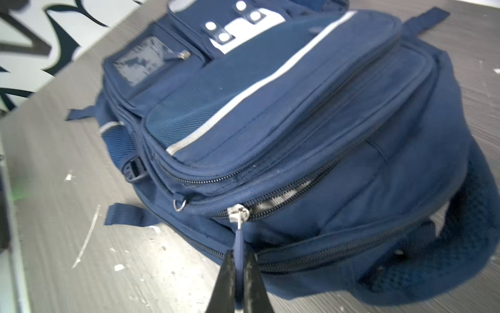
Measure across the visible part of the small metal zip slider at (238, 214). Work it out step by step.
Physical span ≈ 1.3 cm
Edge pixels: (230, 207), (245, 221)
Apparent span = √((245 − 230)² + (221 − 207)²) = 21 px
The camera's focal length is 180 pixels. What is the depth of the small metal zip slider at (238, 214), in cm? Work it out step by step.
Depth = focal length × physical span ÷ apparent span = 180 × 1.3 ÷ 21 = 11.1 cm
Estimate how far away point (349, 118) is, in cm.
12.7
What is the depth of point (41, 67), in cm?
47.5
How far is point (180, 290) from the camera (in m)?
0.197
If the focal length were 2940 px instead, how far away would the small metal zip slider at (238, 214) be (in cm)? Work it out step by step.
Depth = focal length × physical span ÷ apparent span = 2940 × 1.3 ÷ 21 = 182.0 cm
